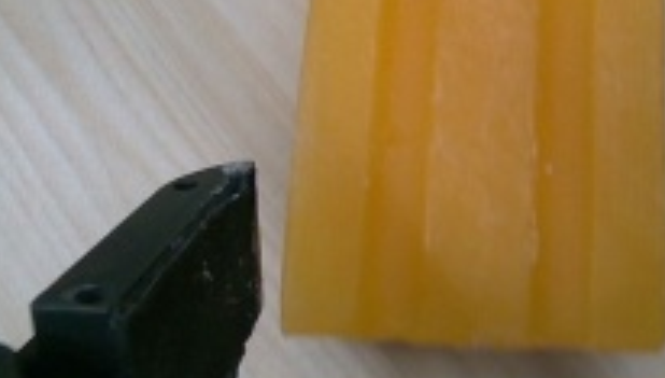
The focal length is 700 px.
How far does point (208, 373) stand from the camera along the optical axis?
0.273 feet

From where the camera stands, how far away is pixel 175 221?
82 millimetres

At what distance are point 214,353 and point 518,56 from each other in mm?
78

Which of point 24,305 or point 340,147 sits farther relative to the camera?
point 24,305

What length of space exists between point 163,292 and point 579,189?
0.081 meters

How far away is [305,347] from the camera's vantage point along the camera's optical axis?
15.7 cm

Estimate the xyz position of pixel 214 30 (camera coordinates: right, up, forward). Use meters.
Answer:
(-0.027, 0.038, 0.172)

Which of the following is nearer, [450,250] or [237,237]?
[237,237]

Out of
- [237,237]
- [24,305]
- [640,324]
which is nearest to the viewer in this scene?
[237,237]

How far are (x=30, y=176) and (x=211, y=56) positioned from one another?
0.048 meters

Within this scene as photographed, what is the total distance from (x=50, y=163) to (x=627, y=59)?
129 mm

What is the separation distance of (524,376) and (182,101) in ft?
0.325

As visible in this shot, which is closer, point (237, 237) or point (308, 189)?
point (237, 237)

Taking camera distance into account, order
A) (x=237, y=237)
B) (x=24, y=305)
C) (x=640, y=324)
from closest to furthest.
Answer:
(x=237, y=237)
(x=640, y=324)
(x=24, y=305)

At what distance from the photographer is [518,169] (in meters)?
0.125

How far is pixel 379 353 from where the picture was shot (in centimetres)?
15.4

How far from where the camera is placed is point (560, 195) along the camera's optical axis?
0.125 m

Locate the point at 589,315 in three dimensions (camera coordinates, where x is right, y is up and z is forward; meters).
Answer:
(0.046, -0.023, 0.121)

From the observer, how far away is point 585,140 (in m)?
0.125

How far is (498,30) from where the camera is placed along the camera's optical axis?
0.130m

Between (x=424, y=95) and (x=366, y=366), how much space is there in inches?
2.40

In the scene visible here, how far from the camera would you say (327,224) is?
129 mm

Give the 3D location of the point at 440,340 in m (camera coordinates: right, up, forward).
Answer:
(0.019, -0.027, 0.125)
